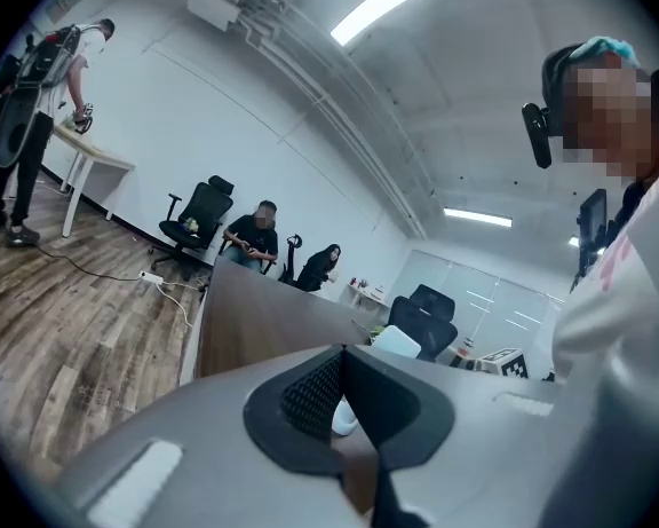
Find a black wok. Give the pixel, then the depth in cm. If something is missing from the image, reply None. None
How far is the point at <256, 127> from where the picture was taken? 193 centimeters
Can the camera see the brown table right now? yep
